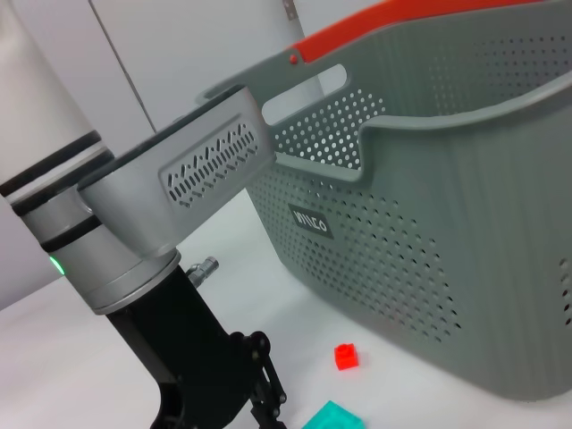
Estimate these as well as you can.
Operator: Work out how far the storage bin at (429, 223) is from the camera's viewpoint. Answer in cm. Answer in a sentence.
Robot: The storage bin at (429, 223) lies at roughly 28.4 centimeters from the camera.
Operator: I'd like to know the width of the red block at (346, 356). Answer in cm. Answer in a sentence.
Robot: A grasp on the red block at (346, 356) requires a jaw opening of about 1.8 centimeters.
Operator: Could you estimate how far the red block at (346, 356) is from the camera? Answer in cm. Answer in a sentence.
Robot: The red block at (346, 356) has a depth from the camera of 40.6 centimeters.
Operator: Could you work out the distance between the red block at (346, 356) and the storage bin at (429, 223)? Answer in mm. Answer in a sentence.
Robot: The distance of the red block at (346, 356) from the storage bin at (429, 223) is about 161 millimeters.
